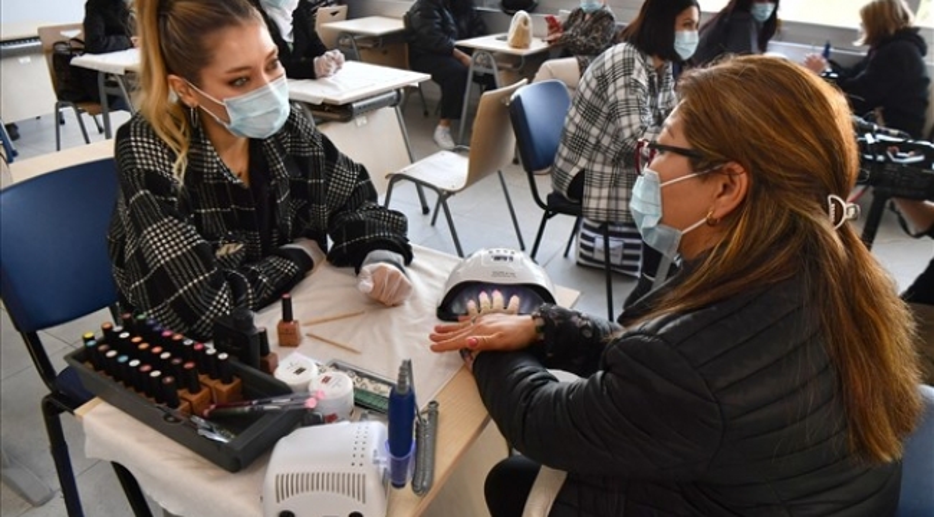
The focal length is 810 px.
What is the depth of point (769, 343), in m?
0.892
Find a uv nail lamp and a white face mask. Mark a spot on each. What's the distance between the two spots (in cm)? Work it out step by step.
Uv nail lamp: at (493, 279), depth ~ 127.0 cm
White face mask: at (255, 109), depth ~ 134.2 cm
Offset across the image ~ 48.4 cm
Depth offset = 134.2 - 127.0 = 7.2 cm
Total distance = sqrt(offset across the image**2 + depth offset**2) = sqrt(48.4**2 + 7.2**2) = 48.9 cm
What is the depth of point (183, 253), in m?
1.215
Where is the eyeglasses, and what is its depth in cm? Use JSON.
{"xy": [653, 151], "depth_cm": 113.9}
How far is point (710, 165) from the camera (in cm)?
102.1
